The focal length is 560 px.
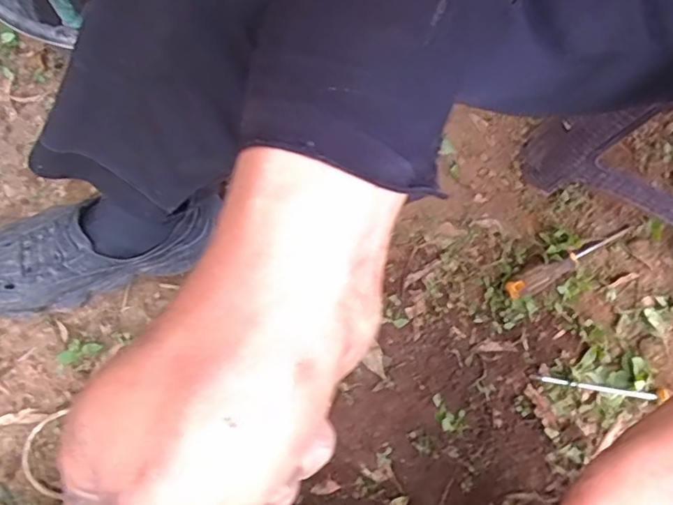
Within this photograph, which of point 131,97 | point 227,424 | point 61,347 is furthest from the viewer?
point 61,347

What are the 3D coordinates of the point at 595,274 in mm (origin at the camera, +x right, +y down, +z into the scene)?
(323, 27, 692)

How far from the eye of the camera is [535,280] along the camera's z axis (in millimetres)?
665

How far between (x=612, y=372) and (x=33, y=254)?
2.226 ft

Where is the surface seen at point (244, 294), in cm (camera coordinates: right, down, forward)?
(-2.3, 1.1, 14.0)

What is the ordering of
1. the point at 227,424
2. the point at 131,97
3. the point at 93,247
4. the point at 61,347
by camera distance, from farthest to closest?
1. the point at 61,347
2. the point at 93,247
3. the point at 131,97
4. the point at 227,424

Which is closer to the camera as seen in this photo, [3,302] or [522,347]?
[3,302]

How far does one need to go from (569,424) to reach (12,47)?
0.825m

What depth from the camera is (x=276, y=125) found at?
14.8cm

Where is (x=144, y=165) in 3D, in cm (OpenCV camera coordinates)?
(-15.2, -6.9, 44.0)

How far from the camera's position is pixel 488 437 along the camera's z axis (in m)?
0.652

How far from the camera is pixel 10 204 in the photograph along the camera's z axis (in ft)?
2.232

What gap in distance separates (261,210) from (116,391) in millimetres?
59

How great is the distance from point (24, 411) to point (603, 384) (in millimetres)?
674

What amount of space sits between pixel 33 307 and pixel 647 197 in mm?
710

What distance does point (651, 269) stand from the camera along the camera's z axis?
2.292 ft

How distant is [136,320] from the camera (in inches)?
26.20

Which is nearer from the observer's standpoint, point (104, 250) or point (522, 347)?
point (104, 250)

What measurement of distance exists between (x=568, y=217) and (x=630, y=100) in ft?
1.101

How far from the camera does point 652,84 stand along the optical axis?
374 millimetres

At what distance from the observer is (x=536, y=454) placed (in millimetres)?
649

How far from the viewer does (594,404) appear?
660mm

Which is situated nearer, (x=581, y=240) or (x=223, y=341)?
(x=223, y=341)
